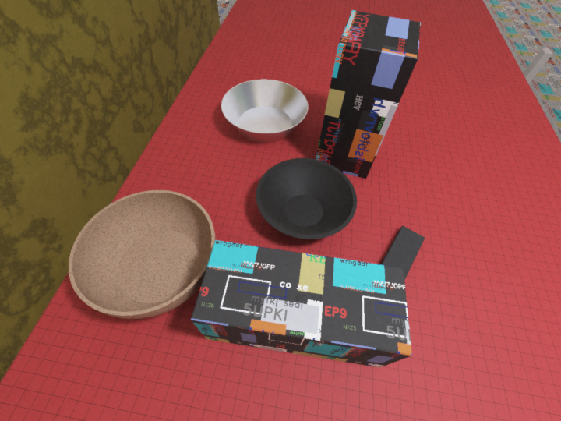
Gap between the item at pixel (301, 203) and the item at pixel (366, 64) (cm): 1.9 cm
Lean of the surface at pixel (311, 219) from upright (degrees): 90°
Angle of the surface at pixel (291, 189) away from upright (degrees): 48°
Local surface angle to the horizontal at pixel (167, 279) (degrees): 0°
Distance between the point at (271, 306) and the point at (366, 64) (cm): 21.1 cm
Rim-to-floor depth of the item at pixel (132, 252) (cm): 3.9 cm
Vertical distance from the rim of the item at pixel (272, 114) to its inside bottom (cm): 3.1 cm
